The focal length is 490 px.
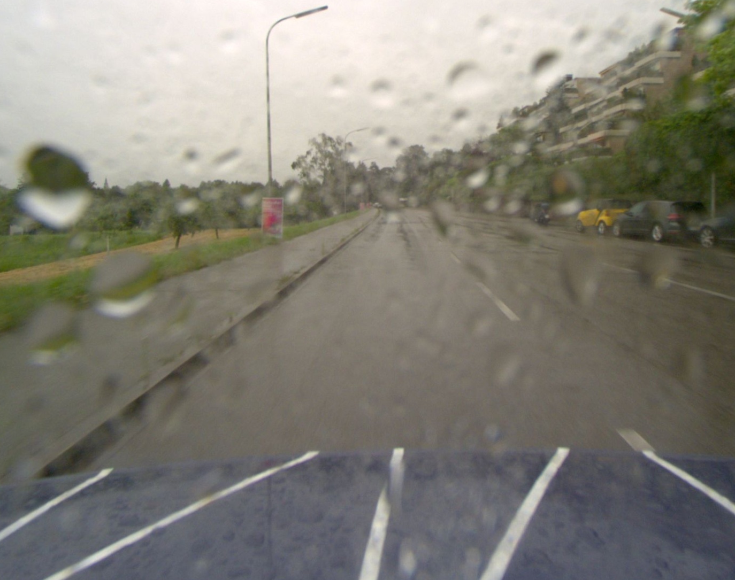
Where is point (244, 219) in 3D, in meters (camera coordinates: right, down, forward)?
(-18.12, -10.60, 73.50)

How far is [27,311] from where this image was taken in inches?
250

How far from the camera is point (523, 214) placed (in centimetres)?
3829

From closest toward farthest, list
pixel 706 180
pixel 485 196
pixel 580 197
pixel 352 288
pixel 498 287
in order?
pixel 498 287 → pixel 352 288 → pixel 706 180 → pixel 580 197 → pixel 485 196

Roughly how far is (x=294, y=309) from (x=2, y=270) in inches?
1510

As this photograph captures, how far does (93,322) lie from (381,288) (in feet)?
15.4

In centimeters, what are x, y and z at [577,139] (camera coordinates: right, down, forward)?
(2610, -1830, 5626)

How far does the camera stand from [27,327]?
6.32m

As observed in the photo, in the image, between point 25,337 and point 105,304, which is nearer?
point 25,337

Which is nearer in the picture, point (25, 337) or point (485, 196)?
point (25, 337)

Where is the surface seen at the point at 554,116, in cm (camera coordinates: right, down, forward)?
(2876, -2623, 6924)

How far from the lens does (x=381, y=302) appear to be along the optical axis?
8.13 m

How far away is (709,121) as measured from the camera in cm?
1740

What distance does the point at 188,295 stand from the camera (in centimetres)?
869

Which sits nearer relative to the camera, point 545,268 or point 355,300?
point 355,300

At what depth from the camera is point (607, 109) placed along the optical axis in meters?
50.4

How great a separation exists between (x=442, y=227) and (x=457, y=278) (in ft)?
61.6

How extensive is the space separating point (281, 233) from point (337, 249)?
9.89 feet

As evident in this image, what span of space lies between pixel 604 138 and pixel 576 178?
25753 millimetres

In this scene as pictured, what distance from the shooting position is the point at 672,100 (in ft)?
75.5

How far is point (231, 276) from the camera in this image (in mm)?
10769

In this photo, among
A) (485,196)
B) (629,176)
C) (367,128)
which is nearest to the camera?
(629,176)

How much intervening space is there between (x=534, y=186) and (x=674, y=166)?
645 inches
